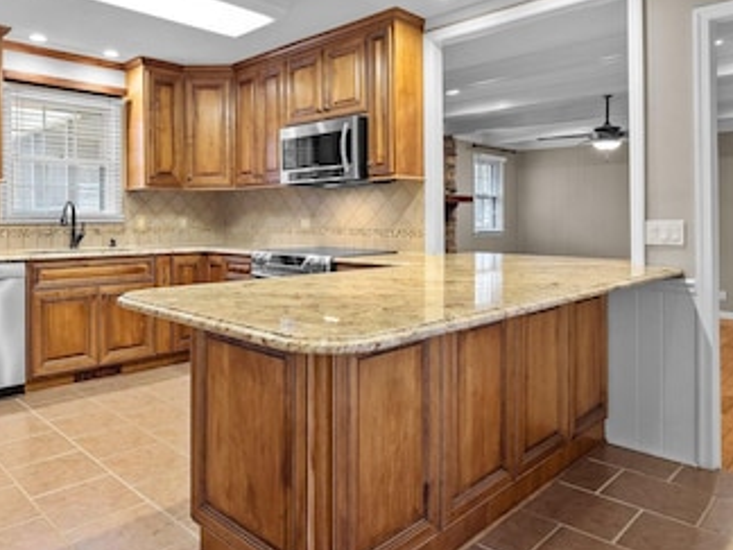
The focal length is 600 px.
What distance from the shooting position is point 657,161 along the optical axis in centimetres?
300

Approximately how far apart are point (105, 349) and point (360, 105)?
2.45 m

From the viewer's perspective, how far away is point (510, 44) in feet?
14.4

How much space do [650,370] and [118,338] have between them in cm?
332

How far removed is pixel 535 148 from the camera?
33.4 ft

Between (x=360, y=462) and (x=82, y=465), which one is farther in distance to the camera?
(x=82, y=465)

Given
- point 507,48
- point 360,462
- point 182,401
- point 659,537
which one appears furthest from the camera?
point 507,48

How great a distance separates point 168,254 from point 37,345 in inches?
44.3

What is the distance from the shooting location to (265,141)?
14.8 feet

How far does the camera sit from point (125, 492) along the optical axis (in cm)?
246

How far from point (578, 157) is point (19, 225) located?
8.30 meters

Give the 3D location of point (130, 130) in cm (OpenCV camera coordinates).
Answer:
(-199, -121, 469)

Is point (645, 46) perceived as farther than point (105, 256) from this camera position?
No

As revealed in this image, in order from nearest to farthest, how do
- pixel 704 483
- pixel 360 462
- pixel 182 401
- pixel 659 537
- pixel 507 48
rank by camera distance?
pixel 360 462
pixel 659 537
pixel 704 483
pixel 182 401
pixel 507 48

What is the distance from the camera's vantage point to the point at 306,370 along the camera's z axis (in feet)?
4.97

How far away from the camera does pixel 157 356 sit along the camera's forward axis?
4.41m

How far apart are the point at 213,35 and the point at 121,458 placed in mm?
2768

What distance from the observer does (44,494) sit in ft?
7.87

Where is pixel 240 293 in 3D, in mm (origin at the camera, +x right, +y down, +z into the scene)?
(-401, 52, 1825)

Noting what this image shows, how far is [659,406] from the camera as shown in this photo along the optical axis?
3.07 m

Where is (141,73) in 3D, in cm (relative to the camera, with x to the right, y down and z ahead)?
(-182, -162, 450)

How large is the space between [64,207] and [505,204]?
7.43m

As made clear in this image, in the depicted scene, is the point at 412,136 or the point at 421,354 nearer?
the point at 421,354
